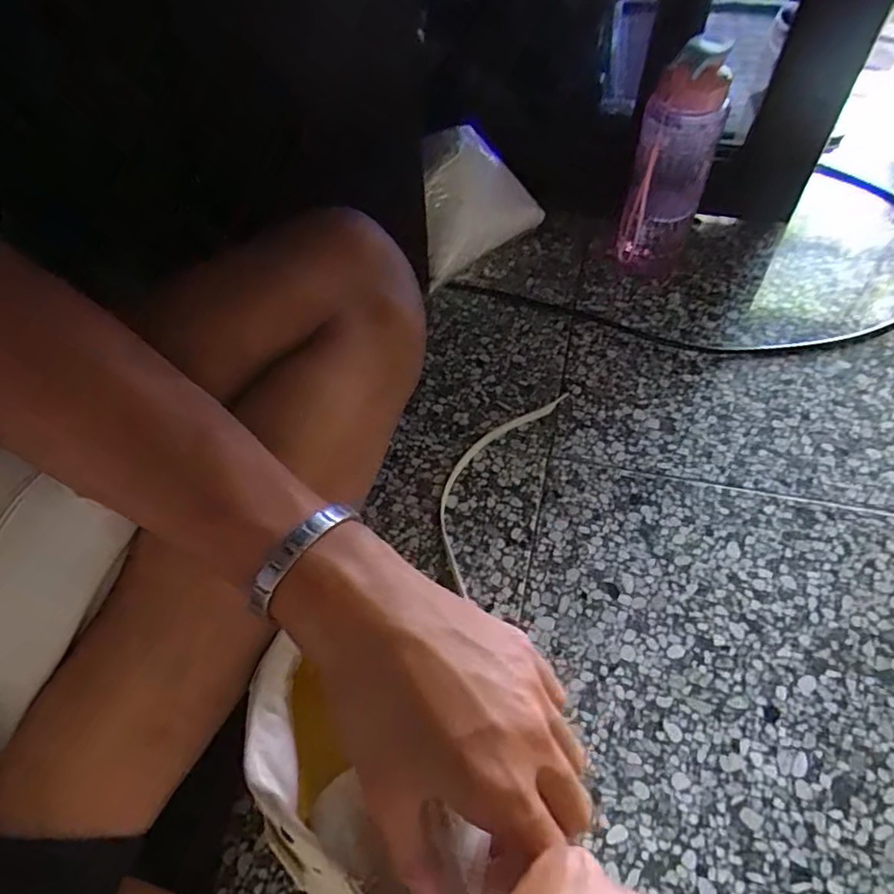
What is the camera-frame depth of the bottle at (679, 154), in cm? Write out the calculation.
Opposite edges: (705, 36), (644, 274)
Real size parallel to the image plane ≈ 22.6 cm
Apparent size = √((705 − 644)² + (274 − 36)²) = 246 px
Focal length ≈ 610 px
Distance from the camera = focal length × real size / apparent size = 610 × 22.6 / 246 = 56.0 cm
